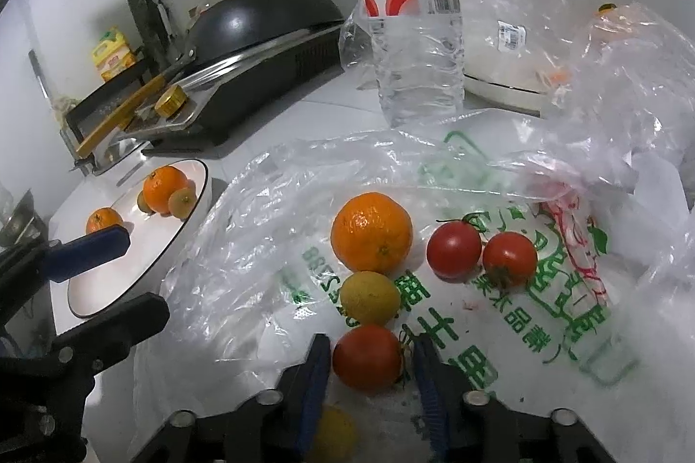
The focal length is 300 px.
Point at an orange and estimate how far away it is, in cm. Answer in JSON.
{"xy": [371, 237], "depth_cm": 13.3}
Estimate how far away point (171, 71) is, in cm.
31.3
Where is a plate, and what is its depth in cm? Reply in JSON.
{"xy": [158, 237], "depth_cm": 21.0}
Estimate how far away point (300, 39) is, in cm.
30.9
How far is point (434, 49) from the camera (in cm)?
16.1
